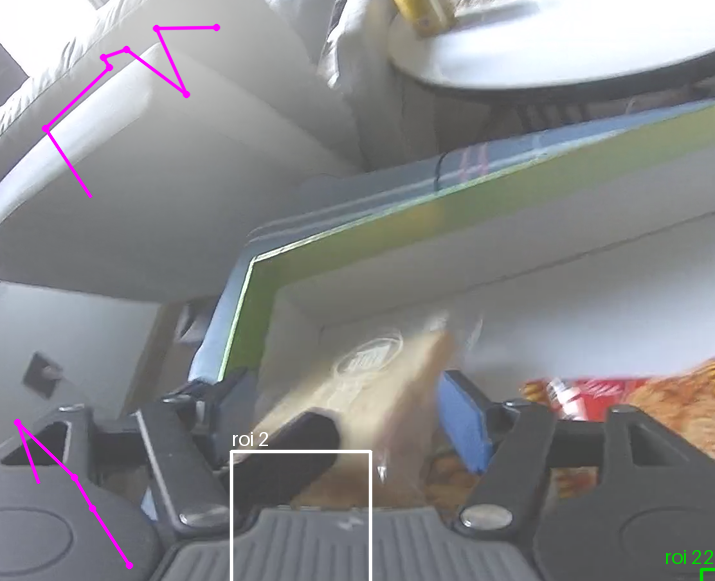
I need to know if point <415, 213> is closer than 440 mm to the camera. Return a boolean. True
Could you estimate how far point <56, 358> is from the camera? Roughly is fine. About 958 mm
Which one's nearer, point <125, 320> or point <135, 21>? Point <135, 21>
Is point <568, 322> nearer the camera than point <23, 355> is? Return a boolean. True
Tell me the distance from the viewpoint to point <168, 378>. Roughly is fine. About 1191 mm
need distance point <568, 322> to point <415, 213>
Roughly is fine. About 88 mm
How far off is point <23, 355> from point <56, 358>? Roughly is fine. About 91 mm
